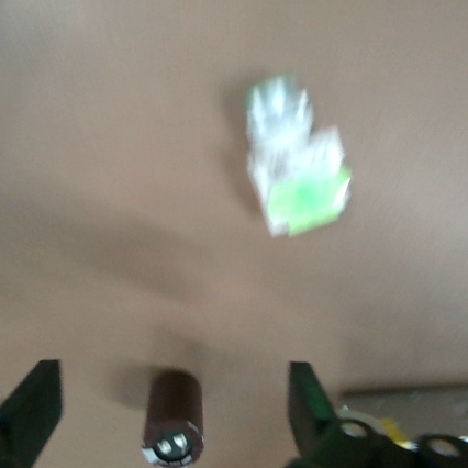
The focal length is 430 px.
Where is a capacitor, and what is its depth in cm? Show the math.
Location: (175, 418)
Edges: (146, 419), (202, 419)
Size in the image = 202 - 146 = 56 px
Physical size ~ 2.8 cm
Distance from the camera = focal length * physical size / size in the image = 430 * 2.8 / 56 = 21.5 cm
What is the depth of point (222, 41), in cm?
19.4
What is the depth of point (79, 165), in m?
0.21
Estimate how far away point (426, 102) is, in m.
0.20
